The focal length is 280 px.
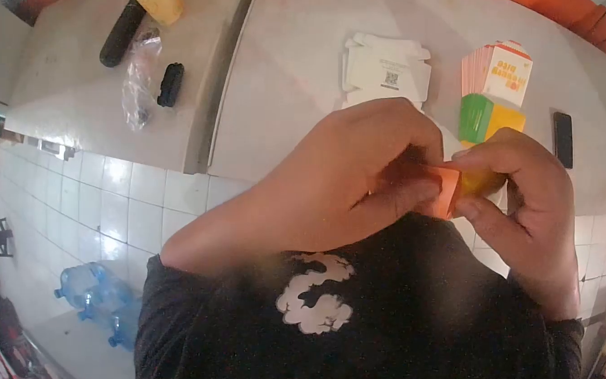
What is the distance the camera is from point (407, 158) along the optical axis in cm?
15.8

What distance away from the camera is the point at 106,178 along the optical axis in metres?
1.630

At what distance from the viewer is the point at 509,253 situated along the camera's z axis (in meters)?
0.155

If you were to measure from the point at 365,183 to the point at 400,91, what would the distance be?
0.472 m

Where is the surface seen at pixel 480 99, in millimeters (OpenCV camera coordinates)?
(358, -182, 458)

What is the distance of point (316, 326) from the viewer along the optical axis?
189 mm

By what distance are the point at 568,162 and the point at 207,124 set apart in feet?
3.353

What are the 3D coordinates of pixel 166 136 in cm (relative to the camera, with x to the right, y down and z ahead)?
(-34.8, -12.1, 62.6)

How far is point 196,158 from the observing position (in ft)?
2.156

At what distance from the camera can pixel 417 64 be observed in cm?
54.8

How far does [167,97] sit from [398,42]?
58.3cm

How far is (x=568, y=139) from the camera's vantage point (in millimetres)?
511

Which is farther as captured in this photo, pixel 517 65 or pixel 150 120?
pixel 150 120

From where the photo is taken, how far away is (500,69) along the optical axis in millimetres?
414

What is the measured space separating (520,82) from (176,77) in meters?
0.807

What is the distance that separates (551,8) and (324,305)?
43.05 inches

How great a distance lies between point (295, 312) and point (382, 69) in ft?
1.782

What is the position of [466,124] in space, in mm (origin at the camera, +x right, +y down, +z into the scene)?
(349, -137, 508)

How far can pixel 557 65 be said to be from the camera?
0.505 meters
